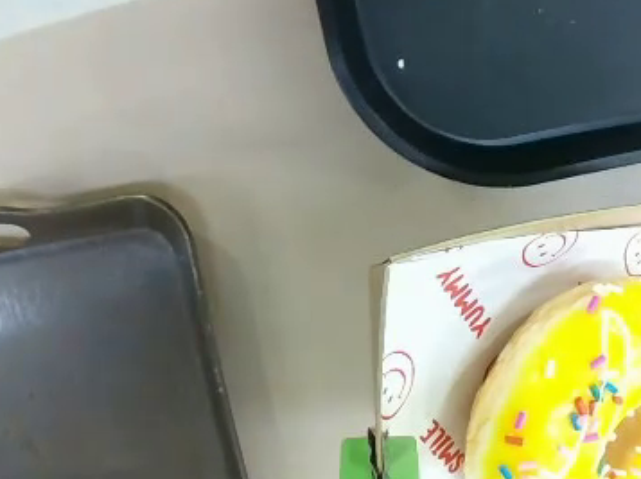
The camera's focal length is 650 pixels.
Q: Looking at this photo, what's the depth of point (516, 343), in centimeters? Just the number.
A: 15.4
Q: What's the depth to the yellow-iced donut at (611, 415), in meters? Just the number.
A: 0.153
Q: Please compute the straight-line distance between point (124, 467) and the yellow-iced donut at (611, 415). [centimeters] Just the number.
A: 31.3
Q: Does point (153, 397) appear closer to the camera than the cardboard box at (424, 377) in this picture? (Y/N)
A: N
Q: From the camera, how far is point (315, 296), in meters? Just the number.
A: 0.354
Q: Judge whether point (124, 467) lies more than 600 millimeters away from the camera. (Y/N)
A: N
